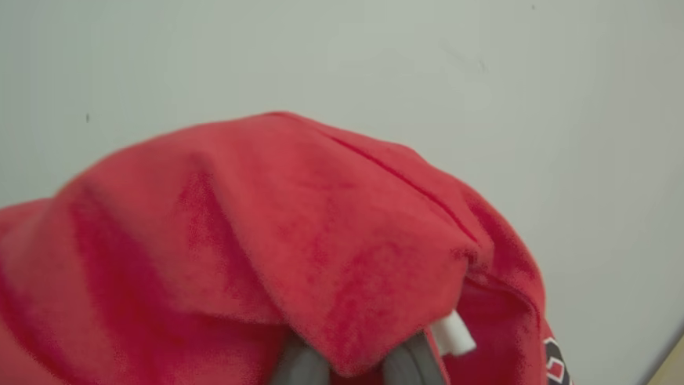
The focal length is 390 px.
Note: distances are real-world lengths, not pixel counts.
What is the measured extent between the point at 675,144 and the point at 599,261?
20.6 centimetres

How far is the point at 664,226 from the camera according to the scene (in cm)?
59.2

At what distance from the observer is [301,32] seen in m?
0.44

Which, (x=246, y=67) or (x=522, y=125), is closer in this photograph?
(x=246, y=67)

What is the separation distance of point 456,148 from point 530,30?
16.2 cm

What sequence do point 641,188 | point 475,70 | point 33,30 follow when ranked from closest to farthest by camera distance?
point 33,30 < point 475,70 < point 641,188

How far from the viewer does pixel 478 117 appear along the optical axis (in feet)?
1.62

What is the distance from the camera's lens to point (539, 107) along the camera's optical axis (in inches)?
19.75

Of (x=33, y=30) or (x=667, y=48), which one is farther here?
(x=667, y=48)

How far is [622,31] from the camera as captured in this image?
1.604 feet

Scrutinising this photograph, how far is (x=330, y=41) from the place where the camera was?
17.49 inches

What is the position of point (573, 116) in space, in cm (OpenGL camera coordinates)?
(30.9, 10.2, -51.1)

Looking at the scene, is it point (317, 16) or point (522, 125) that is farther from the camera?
point (522, 125)

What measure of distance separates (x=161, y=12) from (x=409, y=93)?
27.3 centimetres

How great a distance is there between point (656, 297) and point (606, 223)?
219 mm

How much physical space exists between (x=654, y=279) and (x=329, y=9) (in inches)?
26.90

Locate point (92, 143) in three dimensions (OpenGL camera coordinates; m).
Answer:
(-0.264, 0.051, -0.425)

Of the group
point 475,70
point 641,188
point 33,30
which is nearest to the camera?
point 33,30

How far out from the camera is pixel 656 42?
50.3cm

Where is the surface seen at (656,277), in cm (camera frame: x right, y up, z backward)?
(55.1, -14.5, -62.4)

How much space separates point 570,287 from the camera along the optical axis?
0.60 m

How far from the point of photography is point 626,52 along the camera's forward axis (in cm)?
49.8

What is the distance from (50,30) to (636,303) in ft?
2.98
